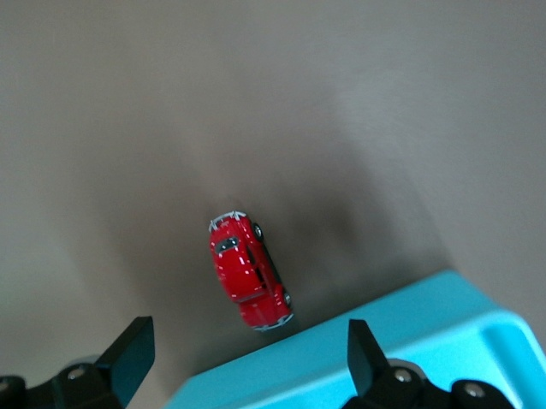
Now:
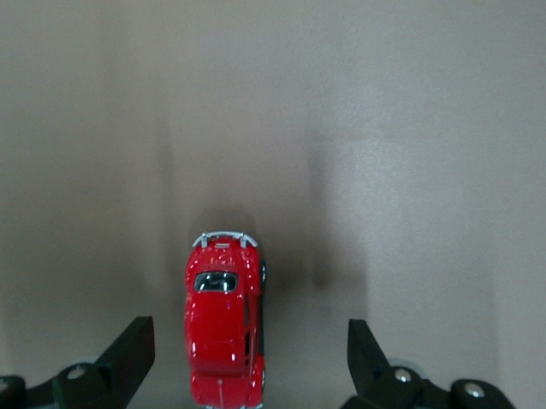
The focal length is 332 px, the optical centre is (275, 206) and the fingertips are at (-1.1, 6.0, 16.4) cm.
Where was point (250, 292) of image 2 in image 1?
[250, 245]
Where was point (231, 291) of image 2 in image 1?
[238, 249]
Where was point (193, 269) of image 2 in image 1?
[213, 245]
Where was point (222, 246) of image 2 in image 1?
[225, 224]
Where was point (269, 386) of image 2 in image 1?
[295, 301]
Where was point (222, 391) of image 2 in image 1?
[260, 312]
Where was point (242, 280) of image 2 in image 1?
[242, 240]
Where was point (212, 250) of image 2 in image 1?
[220, 228]
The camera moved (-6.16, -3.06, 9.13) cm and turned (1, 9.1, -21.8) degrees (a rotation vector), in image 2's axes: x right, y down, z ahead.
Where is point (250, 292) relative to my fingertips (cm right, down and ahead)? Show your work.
In image 1: (250, 245)
Lens distortion: small
Without the rotation = (250, 245) rotated by (-1, -9.1, 21.8) degrees = (183, 229)
Disparity in x = 183 - 250 = -67 px
Pixels from centre = 183 - 275 = -92 px
Depth = (focal length * move right - pixels from centre * move ahead) / disparity = (332 * (-6.16) - (-92) * 9.13) / (-67) = (-2045.12 - (-839.96)) / (-67) = -1205.16 / (-67) = 18.0 cm
Right of the camera = (x - centre x) * depth / focal length = (250 - 275) * 18.0 / 332 = -1.4 cm
Down from the camera = (y - centre y) * depth / focal length = (292 - 206) * 18.0 / 332 = 4.7 cm
From the fingertips = (right, down, depth) - fingertips = (-1.4, 4.7, 18.0) - (-1.1, 6.0, 16.4) = (-0.3, -1.3, 1.6) cm
Between the fingers? no
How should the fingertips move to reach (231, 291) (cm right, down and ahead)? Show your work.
In image 1: (238, 249)
Lens distortion: small
Without the rotation = (238, 249) rotated by (-1, -9.1, 21.8) degrees = (169, 229)
Disparity in x = 169 - 231 = -62 px
Pixels from centre = 169 - 275 = -106 px
Depth = (focal length * move right - pixels from centre * move ahead) / disparity = (332 * (-6.16) - (-106) * 9.13) / (-62) = (-2045.12 - (-967.78)) / (-62) = -1077.34 / (-62) = 17.4 cm
Right of the camera = (x - centre x) * depth / focal length = (231 - 275) * 17.4 / 332 = -2.3 cm
Down from the camera = (y - centre y) * depth / focal length = (291 - 206) * 17.4 / 332 = 4.5 cm
From the fingertips = (right, down, depth) - fingertips = (-2.3, 4.5, 17.4) - (-1.1, 6.0, 16.4) = (-1.2, -1.5, 1.0) cm
Between the fingers? maybe
